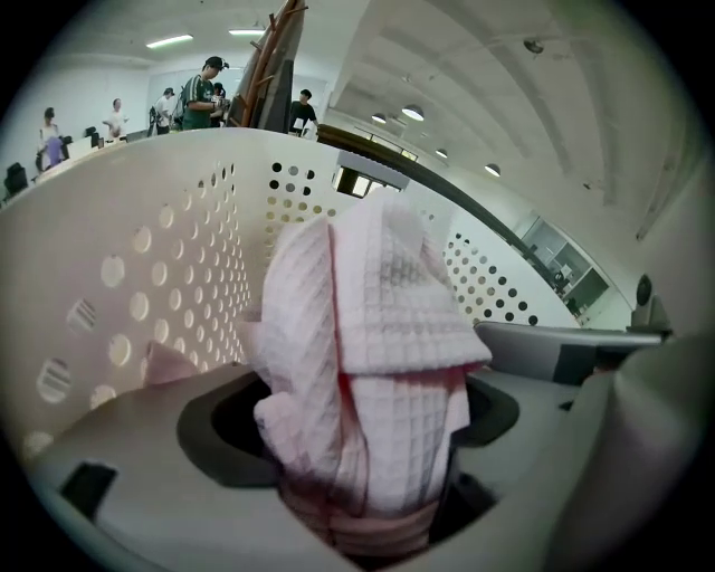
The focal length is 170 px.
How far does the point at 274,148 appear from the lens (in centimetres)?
12.5

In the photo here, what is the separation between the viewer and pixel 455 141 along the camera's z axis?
4.658 meters

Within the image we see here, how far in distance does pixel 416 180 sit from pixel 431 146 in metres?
7.099

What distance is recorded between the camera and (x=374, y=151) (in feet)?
1.861

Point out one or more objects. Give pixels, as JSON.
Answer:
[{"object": "garment", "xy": [370, 369]}]

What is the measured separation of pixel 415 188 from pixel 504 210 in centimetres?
682.1

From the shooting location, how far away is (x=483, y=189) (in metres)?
4.785

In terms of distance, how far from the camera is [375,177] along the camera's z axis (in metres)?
0.162

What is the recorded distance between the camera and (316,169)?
0.144 m

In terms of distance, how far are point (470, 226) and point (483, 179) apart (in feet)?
24.118

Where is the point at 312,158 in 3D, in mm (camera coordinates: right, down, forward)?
(-43, -120, 137)

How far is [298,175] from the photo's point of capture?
14.7 cm

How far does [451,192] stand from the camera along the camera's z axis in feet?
2.416

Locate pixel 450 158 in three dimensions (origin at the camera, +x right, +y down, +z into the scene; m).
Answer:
(3.780, -5.068, 5.361)
